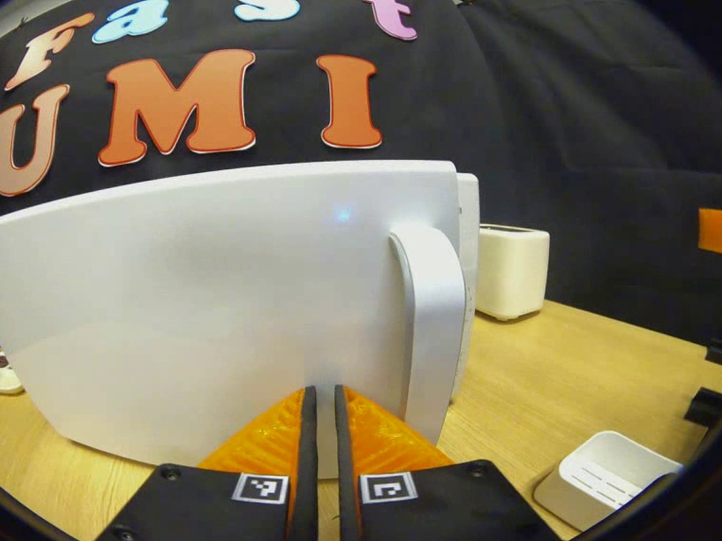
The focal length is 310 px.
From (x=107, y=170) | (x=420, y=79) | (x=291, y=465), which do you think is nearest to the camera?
(x=291, y=465)

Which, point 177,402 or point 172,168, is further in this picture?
point 172,168

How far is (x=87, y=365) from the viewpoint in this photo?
11.5 cm

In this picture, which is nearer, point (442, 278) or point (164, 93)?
point (442, 278)

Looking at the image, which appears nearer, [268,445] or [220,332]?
[268,445]

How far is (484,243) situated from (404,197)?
1.487 ft

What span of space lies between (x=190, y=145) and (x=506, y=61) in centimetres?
108.2

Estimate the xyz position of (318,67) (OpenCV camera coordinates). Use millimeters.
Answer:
(-91, -615, 634)

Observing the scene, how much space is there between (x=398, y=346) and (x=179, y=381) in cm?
11.7

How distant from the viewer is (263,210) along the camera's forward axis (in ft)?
0.391

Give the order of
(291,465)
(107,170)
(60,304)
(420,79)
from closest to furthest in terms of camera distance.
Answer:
(291,465)
(60,304)
(107,170)
(420,79)

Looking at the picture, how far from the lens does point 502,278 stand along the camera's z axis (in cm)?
50.4

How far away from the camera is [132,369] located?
0.122 m

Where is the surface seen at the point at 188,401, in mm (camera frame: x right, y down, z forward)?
(-92, 84, 133)

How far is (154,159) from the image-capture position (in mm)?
540

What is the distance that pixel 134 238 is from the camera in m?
0.109

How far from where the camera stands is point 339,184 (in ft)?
0.404

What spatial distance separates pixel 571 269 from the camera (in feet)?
2.534

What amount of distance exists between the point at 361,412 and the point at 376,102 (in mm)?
847

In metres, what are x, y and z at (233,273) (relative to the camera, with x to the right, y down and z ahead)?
(-0.055, 0.002, 0.123)

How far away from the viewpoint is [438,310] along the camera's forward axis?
120 mm

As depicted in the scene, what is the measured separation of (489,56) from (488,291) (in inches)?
39.89

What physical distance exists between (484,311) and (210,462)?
1.867ft
